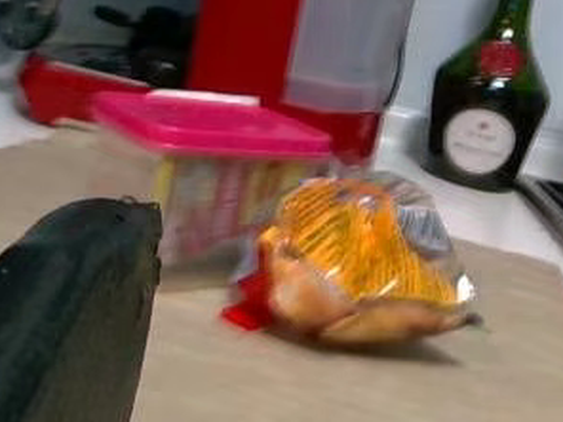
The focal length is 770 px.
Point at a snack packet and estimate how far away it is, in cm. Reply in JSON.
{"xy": [356, 267], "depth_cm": 26.7}
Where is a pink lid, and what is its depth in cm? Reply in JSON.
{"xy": [166, 124], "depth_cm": 27.7}
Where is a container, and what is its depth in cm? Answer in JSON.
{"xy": [217, 162], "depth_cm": 28.7}
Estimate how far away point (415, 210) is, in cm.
30.8
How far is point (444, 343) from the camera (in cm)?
29.8
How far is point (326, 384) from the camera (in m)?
0.24
